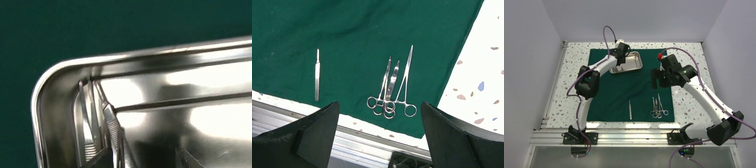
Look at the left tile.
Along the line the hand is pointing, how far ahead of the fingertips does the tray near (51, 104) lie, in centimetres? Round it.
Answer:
~4 centimetres
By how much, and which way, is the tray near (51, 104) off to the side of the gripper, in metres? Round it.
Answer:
left 0.07 metres
